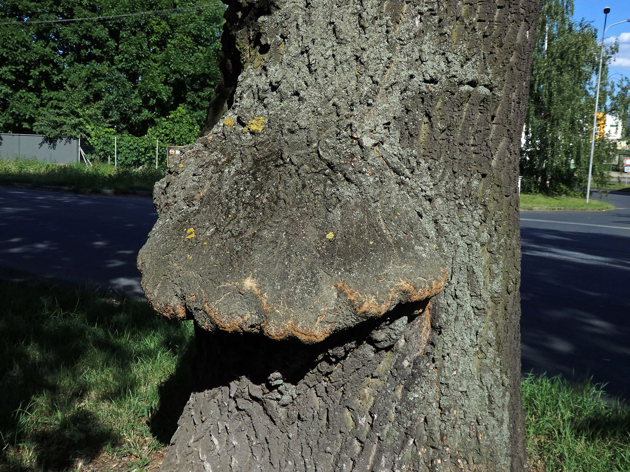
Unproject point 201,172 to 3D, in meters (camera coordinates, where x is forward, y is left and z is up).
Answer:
(1.83, 0.38, 0.21)

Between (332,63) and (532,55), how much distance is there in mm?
752

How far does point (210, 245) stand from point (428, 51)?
3.07 ft

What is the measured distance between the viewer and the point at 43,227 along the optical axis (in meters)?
9.28

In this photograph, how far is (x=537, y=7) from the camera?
1932mm

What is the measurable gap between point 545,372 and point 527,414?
26.9 inches

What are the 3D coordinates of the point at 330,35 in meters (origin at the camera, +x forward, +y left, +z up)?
(1.81, -0.05, 0.66)

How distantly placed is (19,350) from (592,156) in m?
22.4

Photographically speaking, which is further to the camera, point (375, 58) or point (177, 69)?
point (177, 69)

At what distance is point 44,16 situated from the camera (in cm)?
2642

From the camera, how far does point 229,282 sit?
1.54 metres

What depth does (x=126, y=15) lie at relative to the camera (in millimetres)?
26266

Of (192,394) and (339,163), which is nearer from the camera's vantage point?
(339,163)

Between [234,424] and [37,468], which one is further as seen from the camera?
[37,468]

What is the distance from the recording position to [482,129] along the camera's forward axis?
73.4 inches

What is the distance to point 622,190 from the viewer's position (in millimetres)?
35375

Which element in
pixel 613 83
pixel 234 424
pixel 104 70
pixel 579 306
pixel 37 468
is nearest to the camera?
pixel 234 424

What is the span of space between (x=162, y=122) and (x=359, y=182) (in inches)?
1040

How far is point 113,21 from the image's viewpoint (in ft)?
88.5

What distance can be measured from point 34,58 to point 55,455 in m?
28.3

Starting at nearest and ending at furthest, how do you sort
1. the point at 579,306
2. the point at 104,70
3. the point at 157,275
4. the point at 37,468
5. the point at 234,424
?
the point at 157,275
the point at 234,424
the point at 37,468
the point at 579,306
the point at 104,70

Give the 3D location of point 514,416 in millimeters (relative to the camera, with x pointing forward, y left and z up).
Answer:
(2102, -761, -689)

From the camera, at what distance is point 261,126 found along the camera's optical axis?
1847 millimetres
